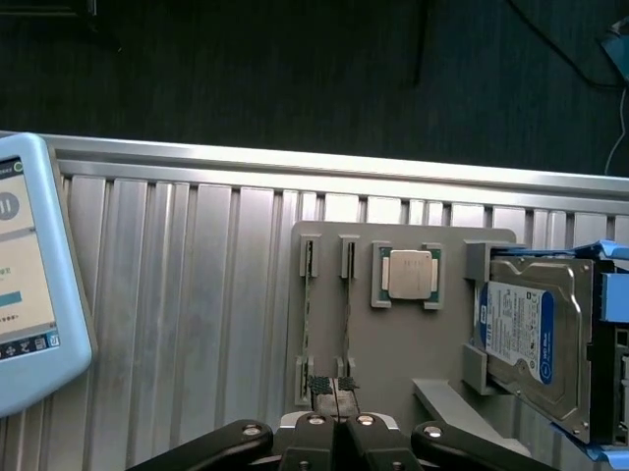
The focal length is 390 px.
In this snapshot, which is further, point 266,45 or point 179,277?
point 266,45

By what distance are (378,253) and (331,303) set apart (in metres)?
0.062

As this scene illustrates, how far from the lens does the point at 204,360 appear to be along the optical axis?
358 millimetres

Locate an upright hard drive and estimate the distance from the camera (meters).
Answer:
[535,339], 0.255 meters

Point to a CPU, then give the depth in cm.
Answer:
[410, 274], 34.1 cm

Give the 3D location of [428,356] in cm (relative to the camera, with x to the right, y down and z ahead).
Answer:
(10.5, 10.7, 35.3)

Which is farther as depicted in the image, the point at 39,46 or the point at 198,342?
the point at 39,46

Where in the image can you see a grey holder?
[393,344]

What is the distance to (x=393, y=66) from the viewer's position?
1.238 m

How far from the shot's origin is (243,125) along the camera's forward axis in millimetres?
1208

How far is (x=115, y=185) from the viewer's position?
36.2cm

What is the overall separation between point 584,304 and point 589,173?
1.290 meters

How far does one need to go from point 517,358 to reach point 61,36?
4.985 feet

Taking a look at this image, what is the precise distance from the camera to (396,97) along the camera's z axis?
1.232 m

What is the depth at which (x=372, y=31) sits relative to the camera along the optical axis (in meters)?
1.243

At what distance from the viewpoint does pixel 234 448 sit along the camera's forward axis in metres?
0.091

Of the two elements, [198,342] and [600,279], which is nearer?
[600,279]

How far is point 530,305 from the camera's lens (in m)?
0.262

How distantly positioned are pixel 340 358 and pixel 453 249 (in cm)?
14.4

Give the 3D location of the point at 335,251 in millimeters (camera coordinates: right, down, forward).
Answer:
(20, 11, 355)
